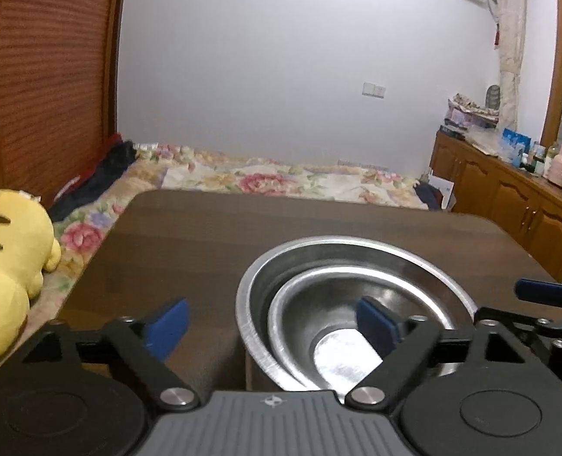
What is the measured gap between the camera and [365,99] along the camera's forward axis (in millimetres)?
2163

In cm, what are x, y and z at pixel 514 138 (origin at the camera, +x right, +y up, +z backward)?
(156.6, 59.5, -169.0)

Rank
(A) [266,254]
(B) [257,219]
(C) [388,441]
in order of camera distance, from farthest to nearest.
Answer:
(B) [257,219]
(A) [266,254]
(C) [388,441]

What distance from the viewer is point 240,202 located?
0.50 m

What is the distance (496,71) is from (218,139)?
7.742ft

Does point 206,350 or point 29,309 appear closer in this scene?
point 206,350

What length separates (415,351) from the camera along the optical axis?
0.08 meters

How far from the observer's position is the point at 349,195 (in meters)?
1.36

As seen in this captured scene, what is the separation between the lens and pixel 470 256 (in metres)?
0.44

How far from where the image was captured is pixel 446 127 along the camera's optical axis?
2164mm

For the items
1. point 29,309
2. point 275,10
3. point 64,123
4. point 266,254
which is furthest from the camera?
point 275,10

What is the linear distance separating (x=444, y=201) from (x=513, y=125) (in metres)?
0.80

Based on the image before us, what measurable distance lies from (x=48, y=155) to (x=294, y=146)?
1758mm

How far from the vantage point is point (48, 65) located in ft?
2.24

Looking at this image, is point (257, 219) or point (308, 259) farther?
point (257, 219)

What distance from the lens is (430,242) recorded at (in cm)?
46.6

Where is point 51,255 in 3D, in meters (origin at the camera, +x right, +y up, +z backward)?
(-0.521, -0.062, -0.599)

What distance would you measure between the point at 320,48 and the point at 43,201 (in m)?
1.93

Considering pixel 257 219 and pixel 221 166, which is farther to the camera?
pixel 221 166

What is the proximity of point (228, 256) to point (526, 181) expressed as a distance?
66.64 inches

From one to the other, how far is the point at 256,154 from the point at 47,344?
7.580 ft

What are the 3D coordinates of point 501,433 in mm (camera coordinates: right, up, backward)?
(42, -38, -40)

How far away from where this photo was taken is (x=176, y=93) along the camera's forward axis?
204.8 centimetres
